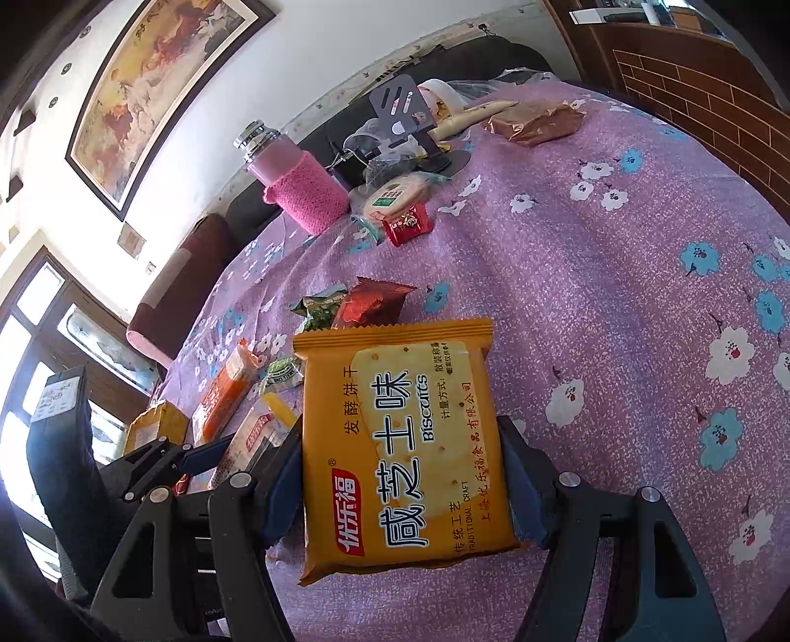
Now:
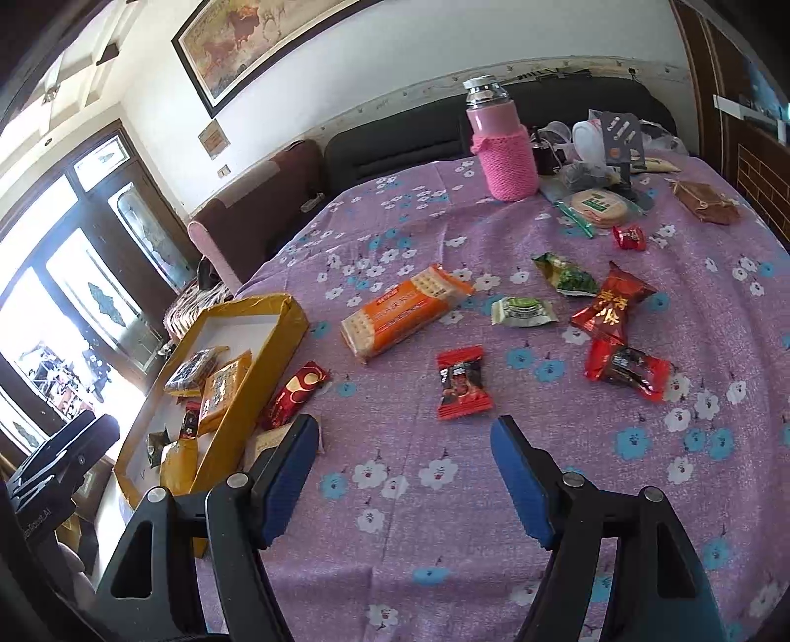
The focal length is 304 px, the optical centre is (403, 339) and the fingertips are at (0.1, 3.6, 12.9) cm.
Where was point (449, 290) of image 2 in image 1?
[242, 367]
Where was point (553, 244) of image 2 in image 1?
[333, 274]
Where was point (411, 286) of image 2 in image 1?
[224, 371]
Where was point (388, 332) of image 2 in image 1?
[209, 423]
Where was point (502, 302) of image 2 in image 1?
[268, 370]
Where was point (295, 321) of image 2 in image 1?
[173, 422]
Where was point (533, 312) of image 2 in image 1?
[290, 372]
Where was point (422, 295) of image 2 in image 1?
[228, 378]
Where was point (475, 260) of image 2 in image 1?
[274, 321]
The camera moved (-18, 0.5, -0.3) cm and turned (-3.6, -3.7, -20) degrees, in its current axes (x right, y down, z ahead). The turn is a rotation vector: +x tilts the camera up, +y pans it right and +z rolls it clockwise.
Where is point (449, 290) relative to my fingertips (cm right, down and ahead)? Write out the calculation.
Same point in image 1: (242, 367)
Lens distortion: too large to triangulate
Depth by eye ≈ 27.7 cm
Right of the camera ≈ 4.3 cm
Down from the camera ≈ -4.6 cm
From the fingertips = (right, down, depth) - fingertips = (4.3, -4.6, 27.7) - (0.1, 3.6, 12.9) = (4.2, -8.2, 14.8) cm
Between the fingers? no
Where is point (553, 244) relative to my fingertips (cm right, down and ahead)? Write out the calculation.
Same point in image 1: (333, 274)
Lens distortion: too large to triangulate
Depth by eye ≈ 28.3 cm
Right of the camera ≈ 15.9 cm
Down from the camera ≈ -10.1 cm
From the fingertips = (right, down, depth) - fingertips = (15.9, -10.1, 28.3) - (0.1, 3.6, 12.9) = (15.8, -13.7, 15.4) cm
Between the fingers? no
